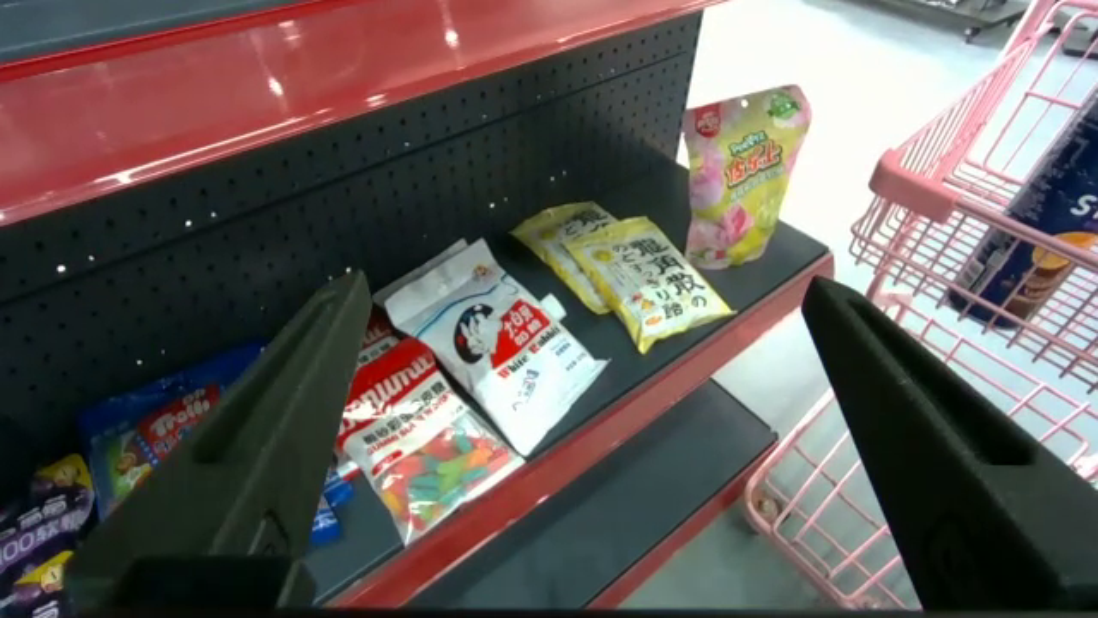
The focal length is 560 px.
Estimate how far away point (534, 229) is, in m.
0.74
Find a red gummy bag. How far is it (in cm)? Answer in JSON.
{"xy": [421, 455], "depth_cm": 50.1}
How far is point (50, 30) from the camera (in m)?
0.17
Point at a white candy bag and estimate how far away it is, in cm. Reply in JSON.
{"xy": [498, 344], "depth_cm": 56.8}
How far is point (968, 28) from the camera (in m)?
2.60
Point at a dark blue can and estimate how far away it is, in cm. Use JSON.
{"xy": [1030, 256], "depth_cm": 46.7}
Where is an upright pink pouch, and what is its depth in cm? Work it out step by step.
Position in the image: (743, 151)
Edge pixels: (746, 94), (751, 261)
Apparent span = √((751 - 746)² + (261 - 94)²) = 167 px
Actual span ≈ 19.9 cm
Distance = focal length · actual span / apparent span = 560 · 19.9 / 167 = 66.7 cm
